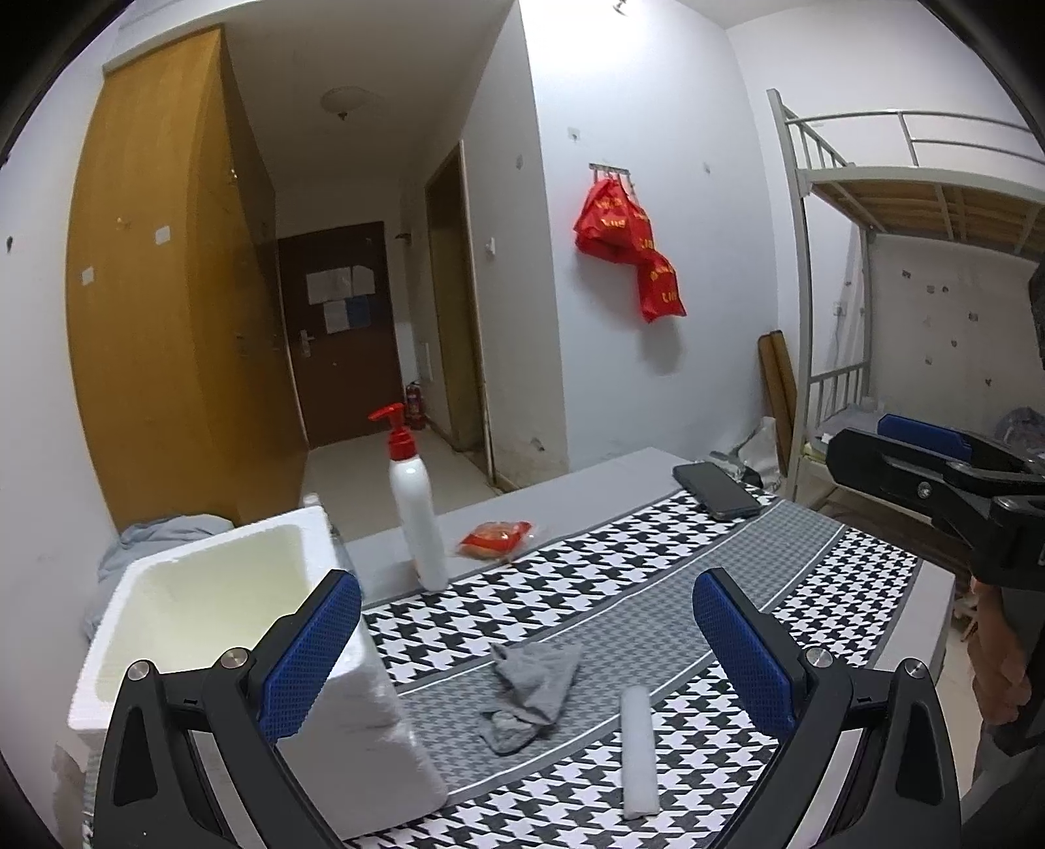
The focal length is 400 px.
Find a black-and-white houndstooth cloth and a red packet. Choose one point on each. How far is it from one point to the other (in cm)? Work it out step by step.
Black-and-white houndstooth cloth: pixel (650, 569), depth: about 41.3 cm
Red packet: pixel (496, 538), depth: about 46.5 cm
Offset in the image plane: about 17.3 cm
Depth offset = 46.5 - 41.3 = 5.2 cm
Distance = sqrt(offset in the image plane^2 + depth offset^2) = sqrt(17.3^2 + 5.2^2) = 18.1 cm
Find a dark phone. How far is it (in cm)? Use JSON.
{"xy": [715, 490], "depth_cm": 53.3}
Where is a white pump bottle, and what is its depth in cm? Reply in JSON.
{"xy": [418, 515], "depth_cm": 37.9}
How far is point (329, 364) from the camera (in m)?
3.40
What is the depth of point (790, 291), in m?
1.90
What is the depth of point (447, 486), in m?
2.51
